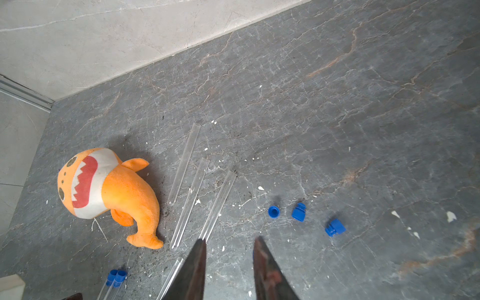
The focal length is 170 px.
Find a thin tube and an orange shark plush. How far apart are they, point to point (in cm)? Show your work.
Thin tube: pixel (204, 161), depth ≈ 30.0 cm
Orange shark plush: pixel (100, 184), depth ≈ 27.6 cm
Offset across the image ≈ 16.9 cm
Depth offset = 30.0 - 27.6 = 2.4 cm
Distance = sqrt(offset across the image^2 + depth offset^2) = sqrt(16.9^2 + 2.4^2) = 17.1 cm
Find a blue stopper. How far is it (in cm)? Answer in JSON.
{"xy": [335, 228], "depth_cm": 20.3}
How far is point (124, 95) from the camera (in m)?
0.46
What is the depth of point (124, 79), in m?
0.48
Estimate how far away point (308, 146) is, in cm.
25.3
